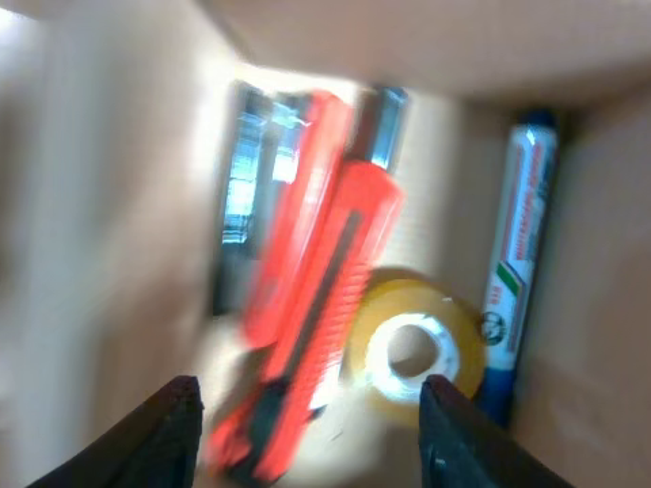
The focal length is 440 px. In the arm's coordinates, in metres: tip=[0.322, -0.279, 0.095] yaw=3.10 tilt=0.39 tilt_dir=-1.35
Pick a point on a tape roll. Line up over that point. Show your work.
Tape roll: at (403, 304)
Spot straight below the gripper: (324, 310)
Offset right in the image ≈ 0.033 m
Offset up in the image ≈ 0.002 m
Image right, in the arm's axes = (cos(yaw), sin(yaw)) = (cos(3.10), sin(3.10)) = (-0.999, 0.042)
Image up, in the arm's axes = (-sin(yaw), cos(yaw)) = (-0.042, -0.999)
Move = offset right * image right + offset up * image up = 0.033 * (-0.999, 0.042) + 0.002 * (-0.042, -0.999) = (-0.033, -0.001) m
New position = tip + move = (0.322, -0.279) + (-0.033, -0.001) = (0.289, -0.280) m
Length of the move = sqrt((-0.033)^2 + (-0.001)^2) = 0.033 m
Lined up before the move (within 0.02 m)? 0.033 >= 0.02, so no
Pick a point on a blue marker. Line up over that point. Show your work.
Blue marker: at (530, 163)
Spot straight below the gripper: (324, 310)
Offset right in the image ≈ 0.080 m
Offset up in the image ≈ 0.060 m
Image right, in the arm's axes = (cos(yaw), sin(yaw)) = (cos(3.10), sin(3.10)) = (-0.999, 0.042)
Image up, in the arm's axes = (-sin(yaw), cos(yaw)) = (-0.042, -0.999)
Move = offset right * image right + offset up * image up = 0.080 * (-0.999, 0.042) + 0.060 * (-0.042, -0.999) = (-0.082, -0.057) m
New position = tip + move = (0.322, -0.279) + (-0.082, -0.057) = (0.240, -0.336) m
Length of the move = sqrt((-0.082)^2 + (-0.057)^2) = 0.100 m
Lined up before the move (within 0.02 m)? 0.100 >= 0.02, so no
